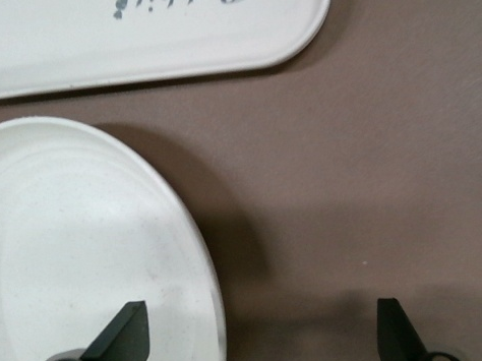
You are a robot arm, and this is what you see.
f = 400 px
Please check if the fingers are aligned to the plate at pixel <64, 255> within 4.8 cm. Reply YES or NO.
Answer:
NO
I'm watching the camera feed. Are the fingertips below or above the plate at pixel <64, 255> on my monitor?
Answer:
Below.
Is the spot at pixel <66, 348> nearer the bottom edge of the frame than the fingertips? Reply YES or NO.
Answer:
YES.
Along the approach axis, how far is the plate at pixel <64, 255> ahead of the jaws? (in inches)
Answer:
Roughly 1.7 in.
